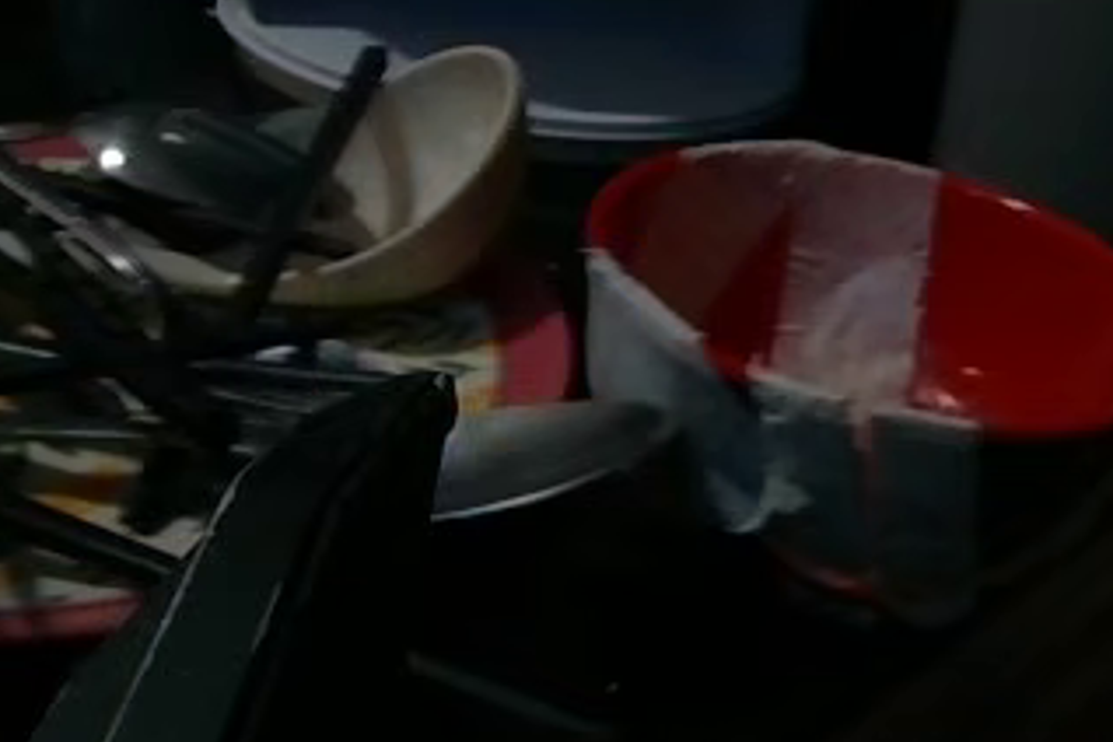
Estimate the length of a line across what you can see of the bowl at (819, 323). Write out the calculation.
True size ~ 11.7 cm
Endpoints: (603, 189), (1088, 490)
Size in pixels = sqrt((1088 - 603)**2 + (490 - 189)**2) = 571 px
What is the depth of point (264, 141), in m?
0.370
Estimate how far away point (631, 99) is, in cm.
51.7
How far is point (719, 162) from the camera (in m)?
0.336
